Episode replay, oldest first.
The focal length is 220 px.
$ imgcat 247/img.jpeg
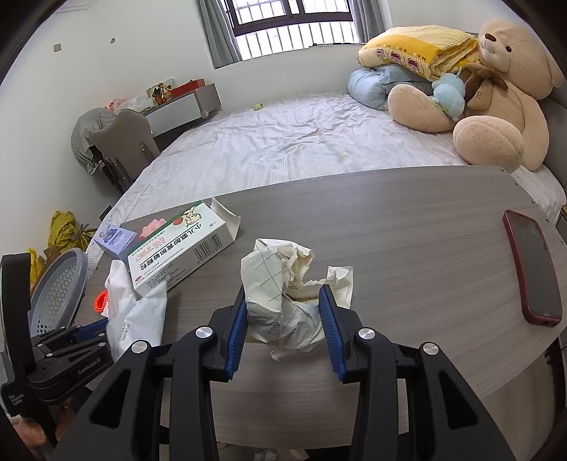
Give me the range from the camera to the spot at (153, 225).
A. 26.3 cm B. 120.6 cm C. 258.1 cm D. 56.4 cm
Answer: A. 26.3 cm
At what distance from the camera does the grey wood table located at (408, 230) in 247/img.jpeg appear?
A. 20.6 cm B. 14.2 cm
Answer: A. 20.6 cm
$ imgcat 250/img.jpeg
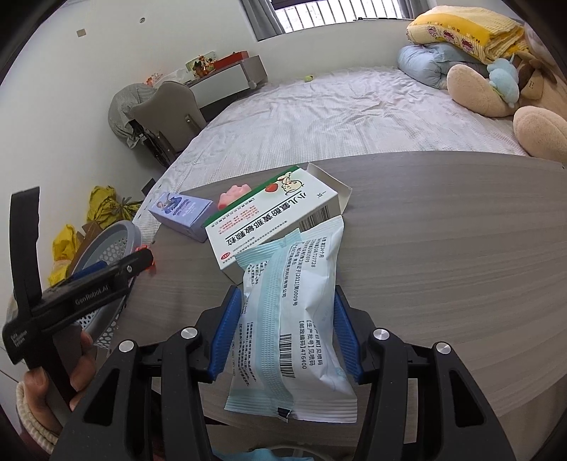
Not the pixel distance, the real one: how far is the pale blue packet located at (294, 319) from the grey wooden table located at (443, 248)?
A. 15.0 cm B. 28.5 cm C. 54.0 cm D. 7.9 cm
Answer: A. 15.0 cm
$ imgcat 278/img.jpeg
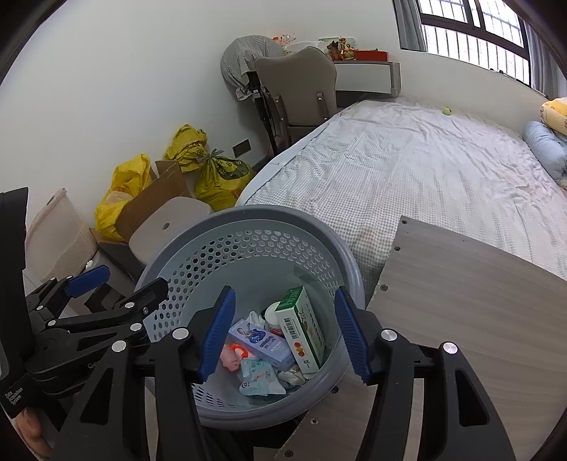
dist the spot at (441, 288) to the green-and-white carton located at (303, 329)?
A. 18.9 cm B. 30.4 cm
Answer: A. 18.9 cm
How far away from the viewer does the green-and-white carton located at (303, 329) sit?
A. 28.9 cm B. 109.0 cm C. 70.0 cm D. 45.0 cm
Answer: A. 28.9 cm
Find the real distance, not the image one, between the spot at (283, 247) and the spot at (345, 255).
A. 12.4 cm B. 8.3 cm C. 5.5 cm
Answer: A. 12.4 cm
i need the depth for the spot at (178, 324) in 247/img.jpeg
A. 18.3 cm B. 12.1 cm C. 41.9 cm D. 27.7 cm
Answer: A. 18.3 cm
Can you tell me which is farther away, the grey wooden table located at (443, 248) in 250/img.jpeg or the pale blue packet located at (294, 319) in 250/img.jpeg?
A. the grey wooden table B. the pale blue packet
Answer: A. the grey wooden table
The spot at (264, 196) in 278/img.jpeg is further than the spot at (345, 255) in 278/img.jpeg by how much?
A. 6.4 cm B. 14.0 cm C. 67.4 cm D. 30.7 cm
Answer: D. 30.7 cm
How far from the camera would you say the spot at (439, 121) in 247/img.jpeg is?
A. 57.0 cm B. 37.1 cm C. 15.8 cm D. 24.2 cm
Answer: A. 57.0 cm
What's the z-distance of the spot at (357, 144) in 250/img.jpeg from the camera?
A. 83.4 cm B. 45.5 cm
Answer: B. 45.5 cm
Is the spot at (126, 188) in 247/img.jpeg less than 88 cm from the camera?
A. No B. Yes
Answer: A. No
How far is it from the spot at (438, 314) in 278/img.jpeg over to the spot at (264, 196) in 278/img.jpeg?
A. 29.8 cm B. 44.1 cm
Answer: B. 44.1 cm
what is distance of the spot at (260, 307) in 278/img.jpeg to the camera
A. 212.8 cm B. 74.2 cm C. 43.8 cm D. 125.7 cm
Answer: C. 43.8 cm
